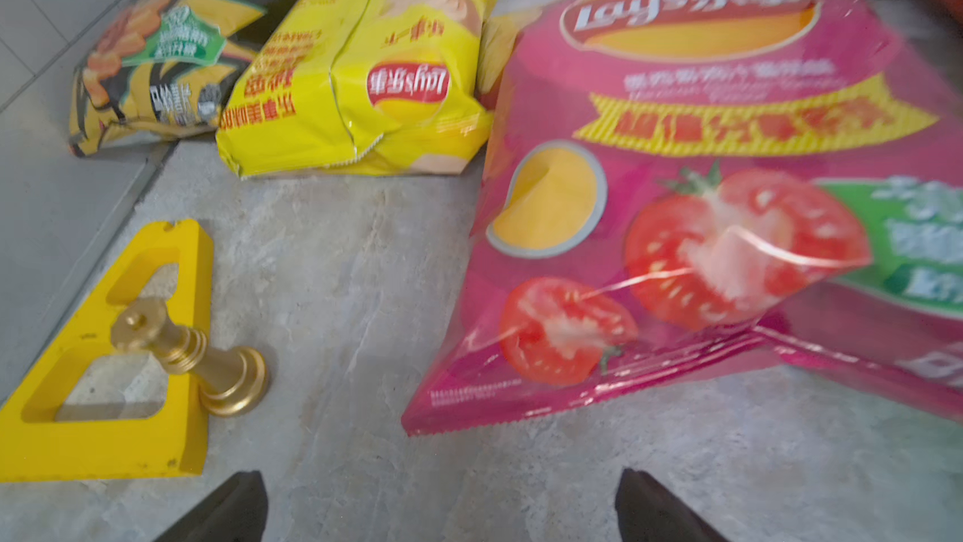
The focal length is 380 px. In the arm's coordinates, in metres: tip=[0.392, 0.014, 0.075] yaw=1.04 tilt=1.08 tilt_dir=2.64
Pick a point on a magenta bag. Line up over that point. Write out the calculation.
Magenta bag: at (738, 191)
Spot straight below the gripper: (455, 504)
Error right in the picture ~ 0.080 m
Error up in the picture ~ 0.059 m
Picture right, in the arm's axes = (cos(yaw), sin(yaw)) = (cos(1.04), sin(1.04)) = (0.506, 0.862)
Picture up, in the arm's axes = (-sin(yaw), cos(yaw)) = (-0.862, 0.506)
Move = error right * picture right + error up * picture up = 0.080 * (0.506, 0.862) + 0.059 * (-0.862, 0.506) = (-0.010, 0.099) m
New position = tip + move = (0.392, 0.014) + (-0.010, 0.099) = (0.382, 0.113) m
Length of the move = sqrt((-0.010)**2 + 0.099**2) = 0.100 m
Lined up to begin with (within 0.02 m)? 0.100 >= 0.02, so no
